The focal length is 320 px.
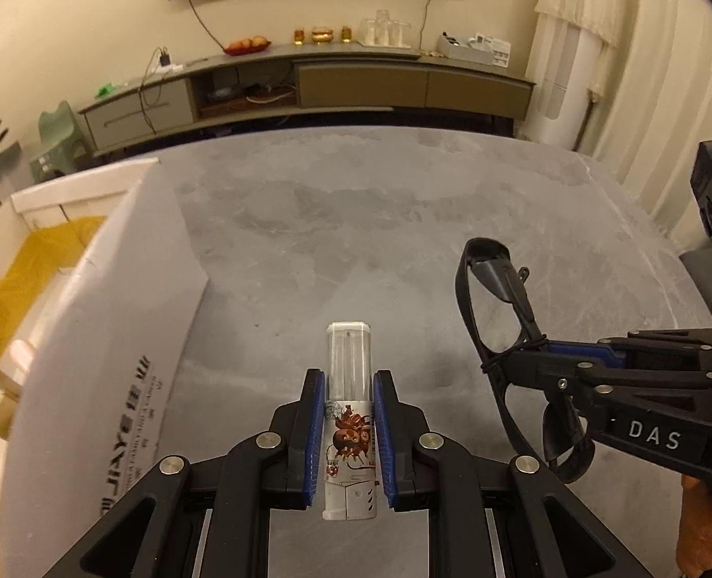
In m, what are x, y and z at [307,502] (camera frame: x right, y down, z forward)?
(-0.012, 0.053, 0.066)

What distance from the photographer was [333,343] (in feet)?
0.42

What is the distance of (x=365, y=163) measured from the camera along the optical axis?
1.280 ft

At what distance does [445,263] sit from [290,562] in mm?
264

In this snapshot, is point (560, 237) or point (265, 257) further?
point (560, 237)

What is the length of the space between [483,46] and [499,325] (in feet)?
5.98

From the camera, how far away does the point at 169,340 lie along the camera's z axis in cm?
19.3

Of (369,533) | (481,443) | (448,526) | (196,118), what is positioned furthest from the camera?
(196,118)

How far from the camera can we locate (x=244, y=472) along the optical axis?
0.06m

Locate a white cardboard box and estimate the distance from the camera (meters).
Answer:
(107, 327), 0.127 meters

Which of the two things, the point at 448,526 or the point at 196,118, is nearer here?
the point at 448,526

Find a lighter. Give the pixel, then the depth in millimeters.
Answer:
(350,419), 109 millimeters

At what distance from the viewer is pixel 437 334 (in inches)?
9.18

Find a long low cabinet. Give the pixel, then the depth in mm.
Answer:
(309, 84), 1176 mm

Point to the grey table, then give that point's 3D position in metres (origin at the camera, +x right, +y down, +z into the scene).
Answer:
[376, 224], at (0.020, -0.064, 0.311)

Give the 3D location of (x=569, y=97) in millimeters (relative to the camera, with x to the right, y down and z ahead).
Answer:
(1135, -1021, 1171)

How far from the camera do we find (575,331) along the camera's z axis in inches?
9.35

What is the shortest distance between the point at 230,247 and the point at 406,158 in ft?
0.85

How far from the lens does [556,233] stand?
12.70 inches

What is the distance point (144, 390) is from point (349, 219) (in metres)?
0.24

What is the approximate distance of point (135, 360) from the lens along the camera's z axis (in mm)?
150
